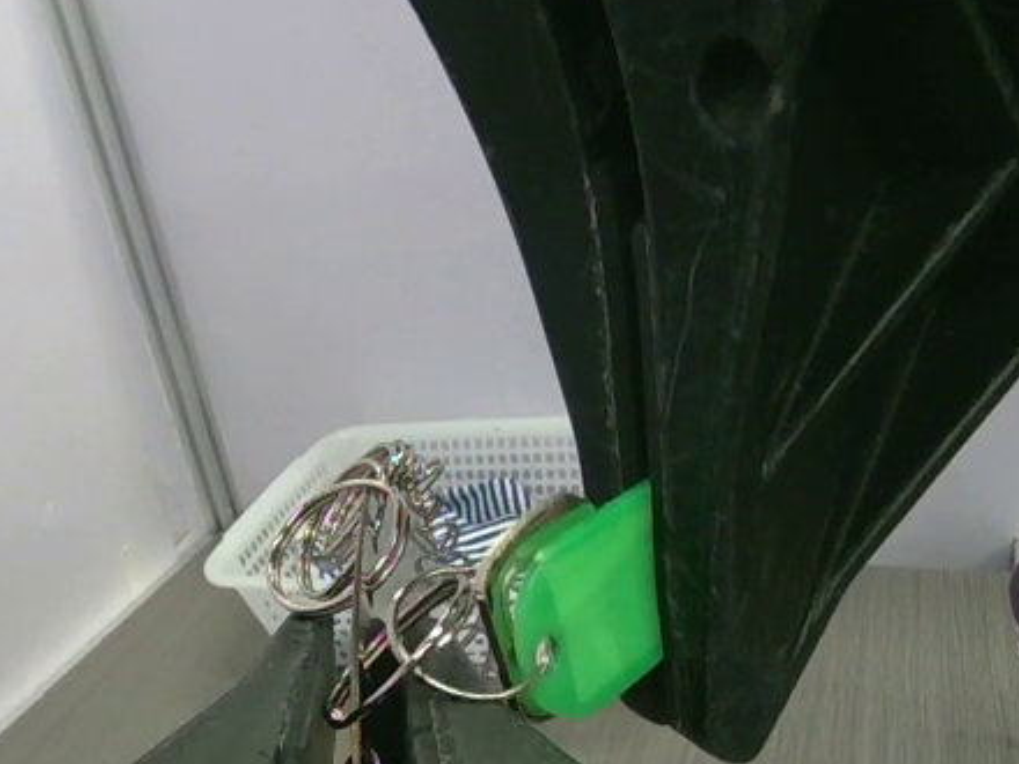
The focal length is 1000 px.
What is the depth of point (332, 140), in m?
0.827
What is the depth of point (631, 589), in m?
0.116
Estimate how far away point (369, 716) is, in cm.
12.0
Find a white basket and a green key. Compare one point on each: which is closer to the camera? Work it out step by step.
White basket: at (485, 447), depth ≈ 87.7 cm
Green key: at (573, 591), depth ≈ 10.9 cm
Compare the depths: 10.9 < 87.7
Closer: green key
